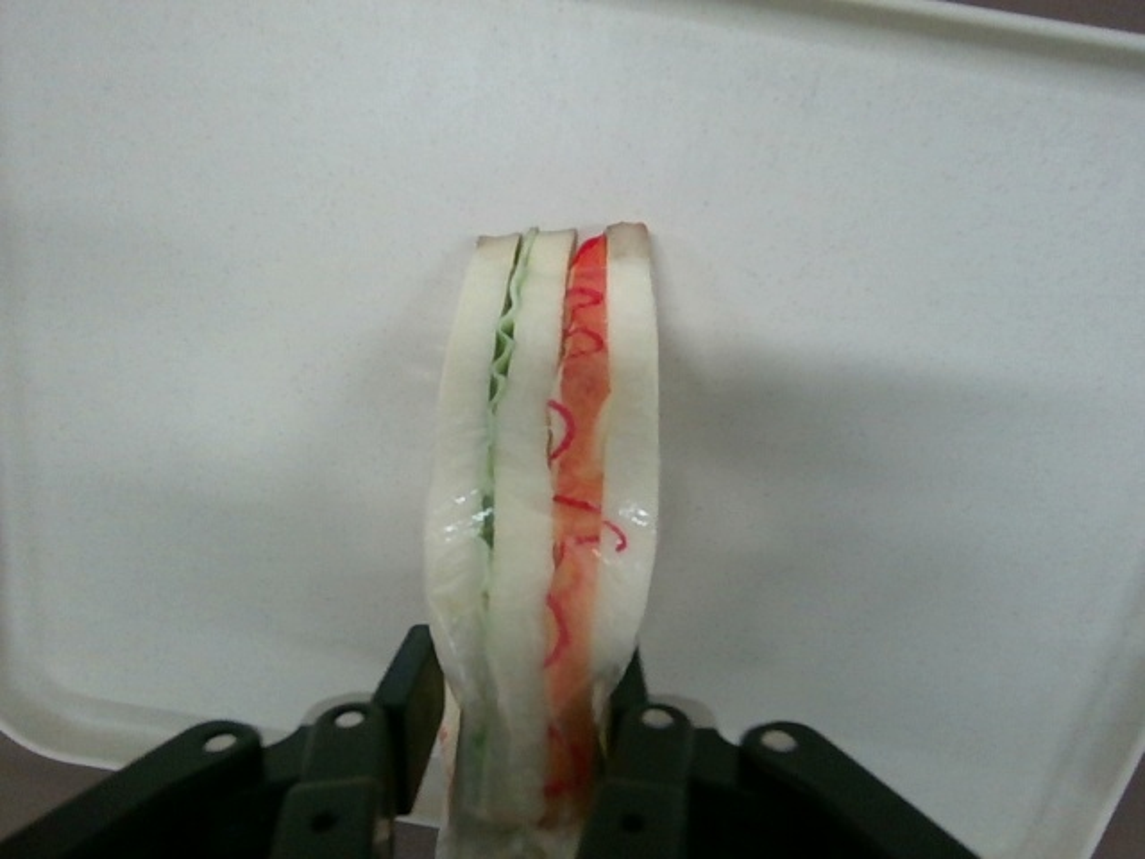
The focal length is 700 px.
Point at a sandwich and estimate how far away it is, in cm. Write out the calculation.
Location: (546, 519)
Opposite edges: (424, 541), (657, 541)
Apparent size = 657 - 424 = 233 px
Real size ≈ 4.6 cm
Distance = focal length × real size / apparent size = 700 × 4.6 / 233 = 13.8 cm
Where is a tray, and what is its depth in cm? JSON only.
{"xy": [217, 358], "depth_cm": 20.5}
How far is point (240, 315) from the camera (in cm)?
20.1
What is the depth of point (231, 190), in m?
0.191
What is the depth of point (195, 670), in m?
0.238
